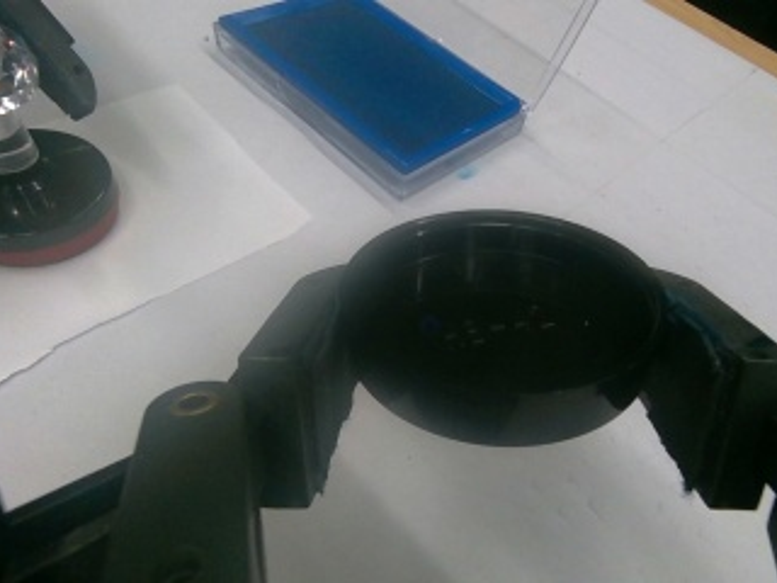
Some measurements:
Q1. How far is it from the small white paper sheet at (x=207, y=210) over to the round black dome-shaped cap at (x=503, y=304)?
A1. Somewhere around 14.5cm.

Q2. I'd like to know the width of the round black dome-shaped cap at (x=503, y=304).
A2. 5.2cm, roughly.

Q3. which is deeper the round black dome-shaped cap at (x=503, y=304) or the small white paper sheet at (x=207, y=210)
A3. I'd go with the small white paper sheet.

